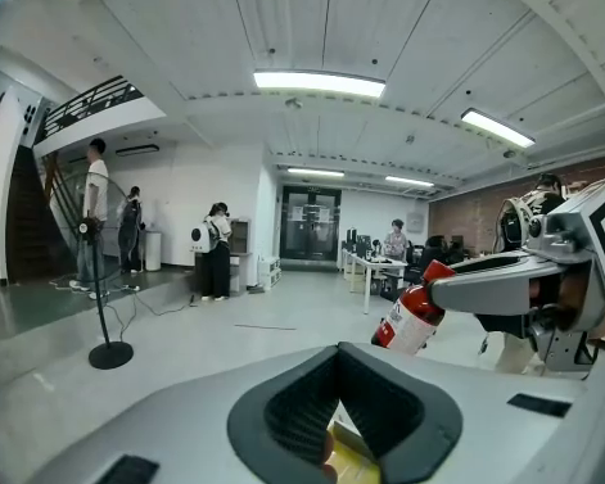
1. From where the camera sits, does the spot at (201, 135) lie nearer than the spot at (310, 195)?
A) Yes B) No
A
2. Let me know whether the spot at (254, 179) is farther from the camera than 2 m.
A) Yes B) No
A
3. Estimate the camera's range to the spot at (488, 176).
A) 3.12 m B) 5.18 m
A
